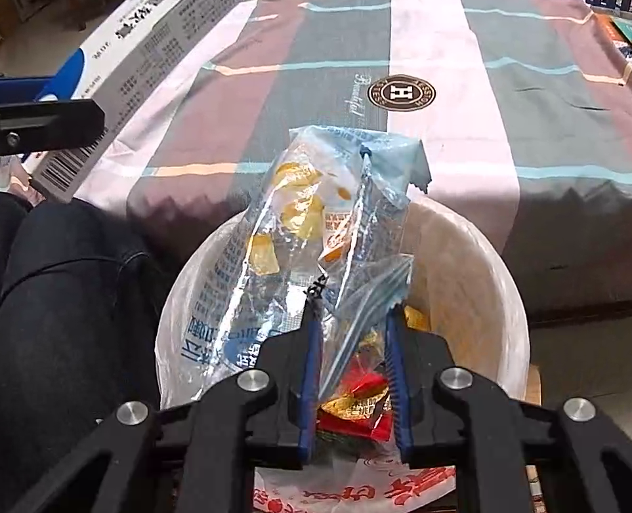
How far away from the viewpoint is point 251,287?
136 millimetres

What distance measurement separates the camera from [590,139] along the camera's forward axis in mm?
356

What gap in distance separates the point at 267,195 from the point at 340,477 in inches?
9.63

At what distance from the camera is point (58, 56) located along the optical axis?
2.110 m

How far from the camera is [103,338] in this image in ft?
1.040

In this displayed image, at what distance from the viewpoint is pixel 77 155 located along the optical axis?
14.9cm

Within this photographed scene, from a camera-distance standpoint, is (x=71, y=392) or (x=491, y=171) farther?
(x=491, y=171)

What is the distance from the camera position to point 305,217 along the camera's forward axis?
14.2cm

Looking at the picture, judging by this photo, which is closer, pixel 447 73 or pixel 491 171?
pixel 491 171

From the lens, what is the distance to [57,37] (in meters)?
2.379

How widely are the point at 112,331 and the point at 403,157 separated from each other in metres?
0.308

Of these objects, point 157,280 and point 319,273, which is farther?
point 157,280

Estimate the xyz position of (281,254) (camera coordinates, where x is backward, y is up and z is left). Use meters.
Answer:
(-0.138, 0.000, 0.012)

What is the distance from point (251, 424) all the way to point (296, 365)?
19 millimetres

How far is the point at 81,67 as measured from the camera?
13.9 centimetres

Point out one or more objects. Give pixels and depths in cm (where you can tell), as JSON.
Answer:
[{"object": "crumpled clear snack wrapper", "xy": [310, 235]}, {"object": "white-lined waste bin", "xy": [493, 287], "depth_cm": 28.9}]

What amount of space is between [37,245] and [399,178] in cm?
34.7

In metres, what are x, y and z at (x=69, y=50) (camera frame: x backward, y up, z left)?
(-2.115, 1.304, 1.729)
